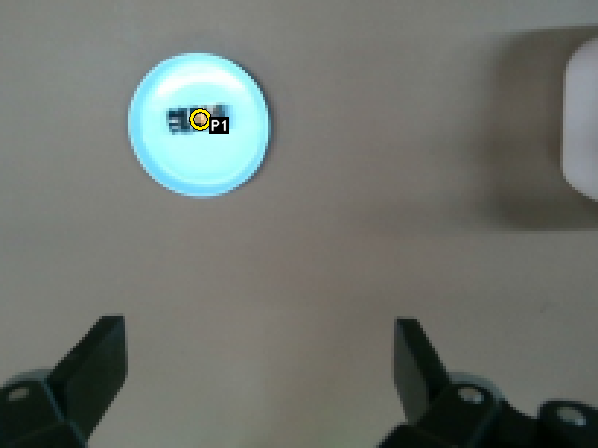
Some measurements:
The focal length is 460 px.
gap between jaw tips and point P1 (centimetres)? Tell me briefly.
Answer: About 43.3 centimetres straight-line.
